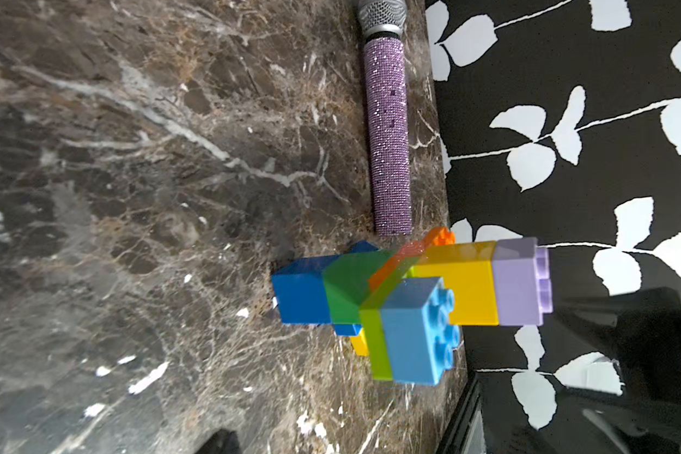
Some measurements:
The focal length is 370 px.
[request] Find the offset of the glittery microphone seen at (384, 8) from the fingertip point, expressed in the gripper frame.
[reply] Right: 1.5 cm, up: 11.0 cm, forward: 34.8 cm.
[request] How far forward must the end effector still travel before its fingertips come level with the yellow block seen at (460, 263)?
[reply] Approximately 9.5 cm.
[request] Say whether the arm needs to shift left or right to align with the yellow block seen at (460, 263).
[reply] Right.
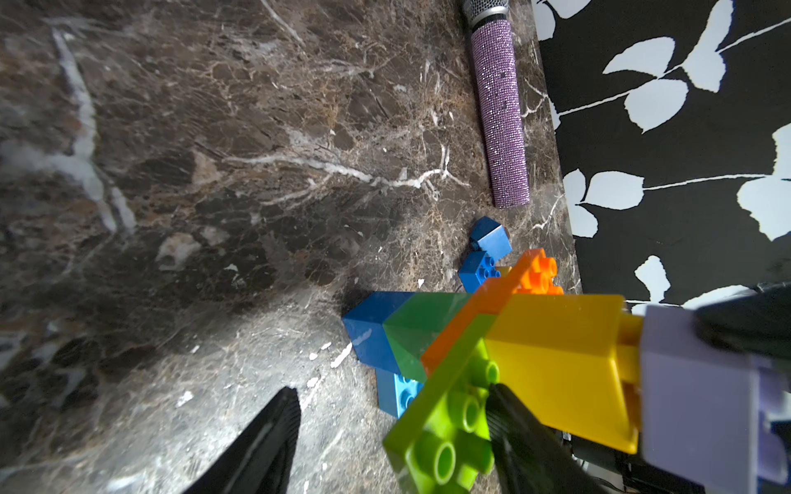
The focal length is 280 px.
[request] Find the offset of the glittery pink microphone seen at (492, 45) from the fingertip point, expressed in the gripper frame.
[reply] Right: 11.0 cm, up: 12.7 cm, forward: 28.3 cm.
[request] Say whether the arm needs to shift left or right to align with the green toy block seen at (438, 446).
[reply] Right.
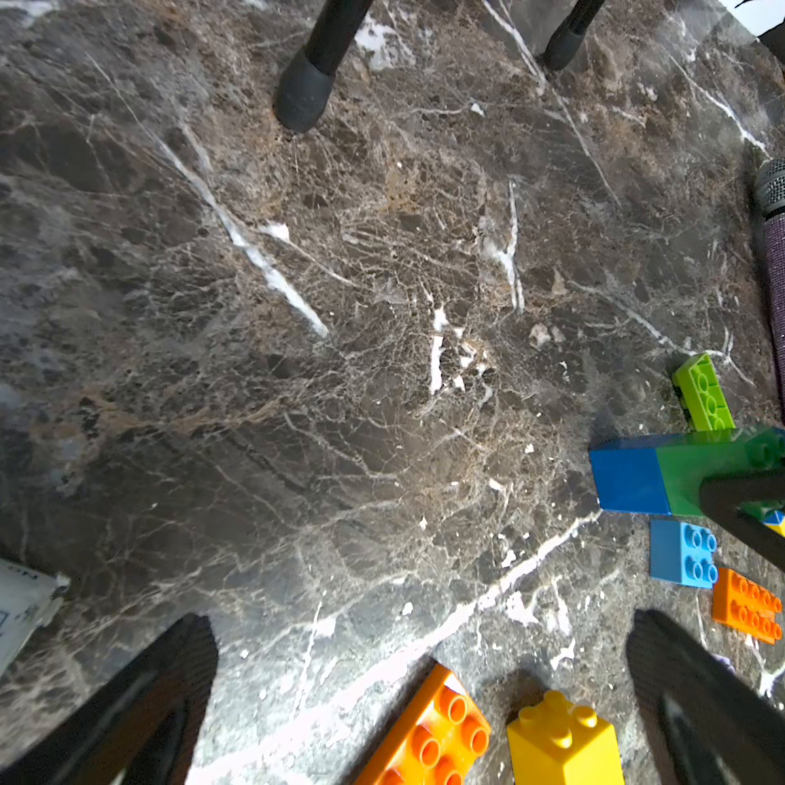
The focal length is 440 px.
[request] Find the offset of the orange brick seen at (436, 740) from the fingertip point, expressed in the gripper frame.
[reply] Right: 0.8 cm, down: 9.8 cm, forward: 2.8 cm.
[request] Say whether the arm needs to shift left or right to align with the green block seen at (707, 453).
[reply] Right.
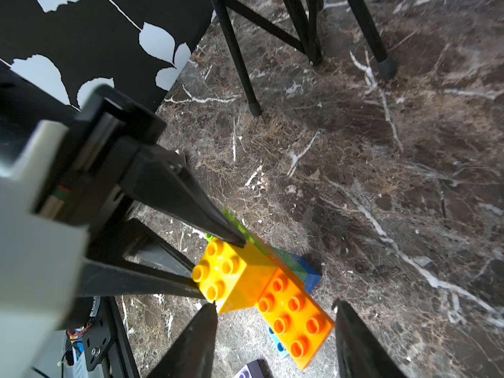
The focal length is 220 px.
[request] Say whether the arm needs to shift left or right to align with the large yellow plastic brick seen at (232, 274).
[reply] Left.
